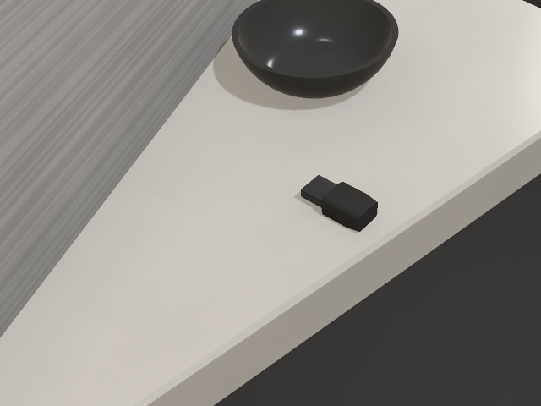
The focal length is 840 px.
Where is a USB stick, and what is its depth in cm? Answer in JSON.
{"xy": [341, 202], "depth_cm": 34.2}
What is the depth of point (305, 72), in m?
0.421
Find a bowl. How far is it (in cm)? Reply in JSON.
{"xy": [314, 44], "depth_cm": 43.8}
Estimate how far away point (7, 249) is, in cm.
30.3
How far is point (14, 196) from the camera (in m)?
0.300
